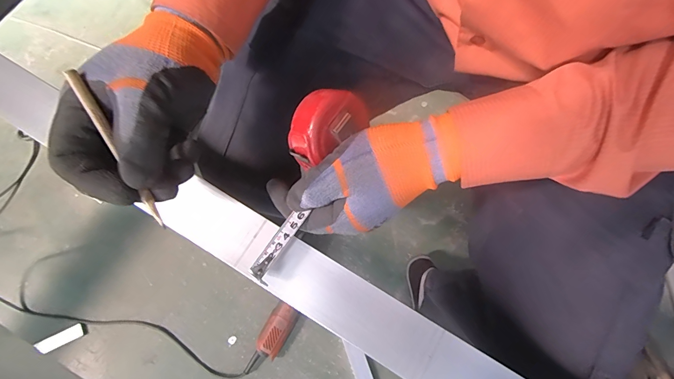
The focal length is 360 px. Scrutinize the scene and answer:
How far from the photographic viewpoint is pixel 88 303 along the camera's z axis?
3.105 ft

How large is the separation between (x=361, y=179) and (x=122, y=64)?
0.163 m

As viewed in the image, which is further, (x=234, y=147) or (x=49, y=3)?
(x=49, y=3)

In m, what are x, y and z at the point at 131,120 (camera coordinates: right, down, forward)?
(-0.117, -0.039, 0.202)

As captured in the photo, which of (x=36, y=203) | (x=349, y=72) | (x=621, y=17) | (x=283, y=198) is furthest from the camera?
(x=36, y=203)

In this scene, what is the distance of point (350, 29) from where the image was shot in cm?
34.6

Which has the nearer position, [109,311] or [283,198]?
[283,198]

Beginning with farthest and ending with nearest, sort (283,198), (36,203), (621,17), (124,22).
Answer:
1. (124,22)
2. (36,203)
3. (283,198)
4. (621,17)

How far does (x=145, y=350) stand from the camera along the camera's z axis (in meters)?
0.896

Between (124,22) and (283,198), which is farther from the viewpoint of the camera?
(124,22)

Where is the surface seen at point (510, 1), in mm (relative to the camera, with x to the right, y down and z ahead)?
(114, -124, 233)

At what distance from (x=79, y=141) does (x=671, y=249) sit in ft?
1.568

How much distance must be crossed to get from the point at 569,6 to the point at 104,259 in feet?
3.672

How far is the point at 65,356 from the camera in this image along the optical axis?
2.976 ft

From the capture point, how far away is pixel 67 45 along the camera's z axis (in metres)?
1.154

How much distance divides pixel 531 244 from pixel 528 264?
20mm

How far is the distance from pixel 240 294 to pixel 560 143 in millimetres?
854

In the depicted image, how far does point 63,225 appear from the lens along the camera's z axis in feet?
3.268

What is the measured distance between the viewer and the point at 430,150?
24.8 centimetres

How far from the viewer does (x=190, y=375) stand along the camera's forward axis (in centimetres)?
87.7

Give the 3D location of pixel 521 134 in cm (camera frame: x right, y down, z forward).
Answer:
(12.0, -3.6, 23.1)

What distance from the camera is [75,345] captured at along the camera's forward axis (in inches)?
35.53

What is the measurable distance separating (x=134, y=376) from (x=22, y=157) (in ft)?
2.407
